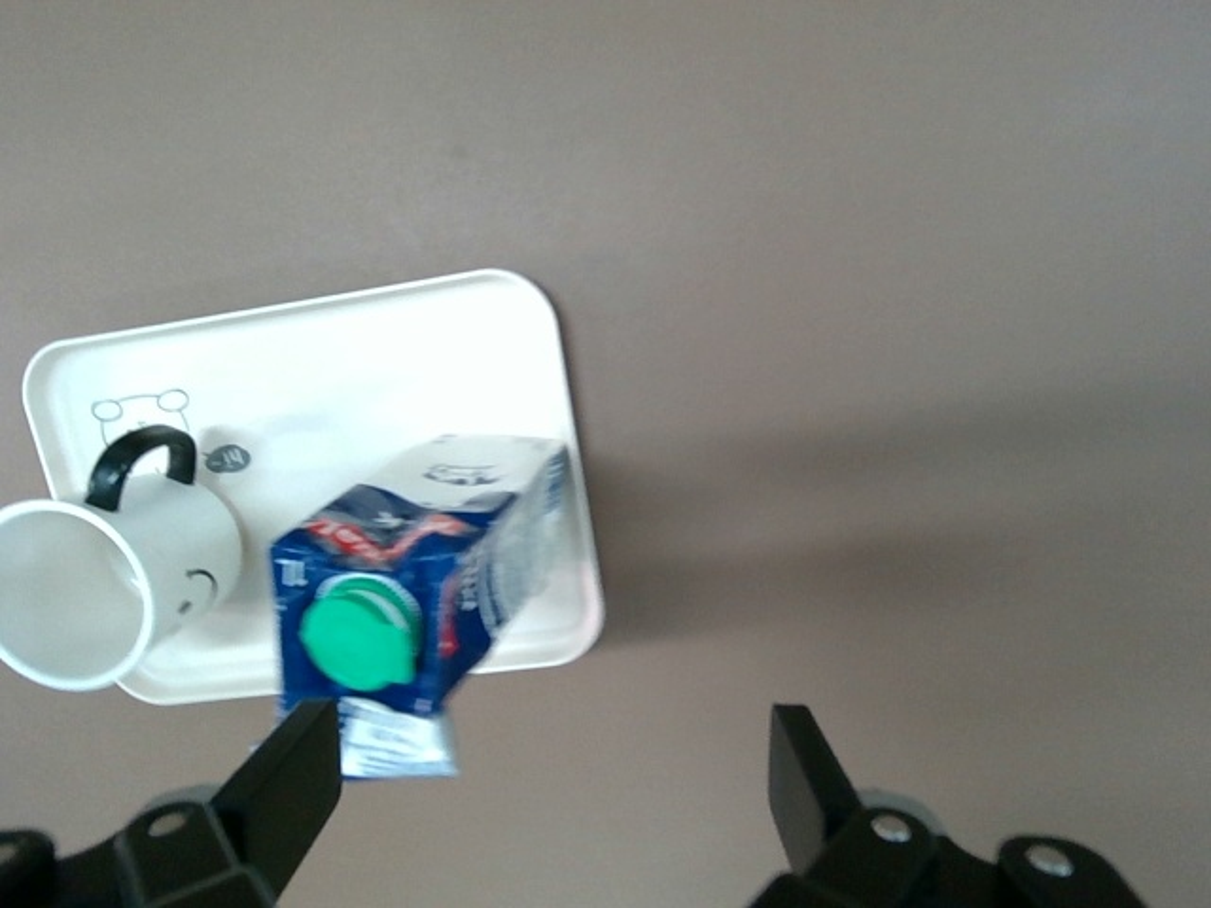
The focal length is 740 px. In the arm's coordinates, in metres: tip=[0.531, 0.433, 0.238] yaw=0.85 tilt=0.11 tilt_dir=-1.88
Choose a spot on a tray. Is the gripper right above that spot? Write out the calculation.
Tray: at (296, 396)
Where the gripper would land: (631, 494)
Offset right in the picture: about -0.183 m
Offset up in the picture: about 0.056 m
Picture right, in the arm's axes = (cos(yaw), sin(yaw)) = (cos(0.85), sin(0.85)) = (0.660, 0.751)
Picture up, in the arm's axes = (-sin(yaw), cos(yaw)) = (-0.751, 0.660)
Move = offset right * picture right + offset up * picture up = -0.183 * (0.660, 0.751) + 0.056 * (-0.751, 0.660) = (-0.163, -0.100) m
Target = tip + move = (0.531, 0.433) + (-0.163, -0.100) = (0.368, 0.333) m
Distance to move = sqrt((-0.163)^2 + (-0.100)^2) = 0.191 m
Lined up (within 0.02 m)? 0.191 >= 0.02, so no
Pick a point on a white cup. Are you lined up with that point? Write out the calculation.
White cup: at (103, 577)
Where the gripper would land: (631, 494)
Offset right in the picture: about -0.272 m
Offset up in the picture: about -0.033 m
Picture right, in the arm's axes = (cos(yaw), sin(yaw)) = (cos(0.85), sin(0.85)) = (0.660, 0.751)
Picture up, in the arm's axes = (-sin(yaw), cos(yaw)) = (-0.751, 0.660)
Move = offset right * picture right + offset up * picture up = -0.272 * (0.660, 0.751) + (-0.033) * (-0.751, 0.660) = (-0.155, -0.226) m
Target = tip + move = (0.531, 0.433) + (-0.155, -0.226) = (0.376, 0.207) m
Distance to move = sqrt((-0.155)^2 + (-0.226)^2) = 0.274 m
Lined up (within 0.02 m)? 0.274 >= 0.02, so no
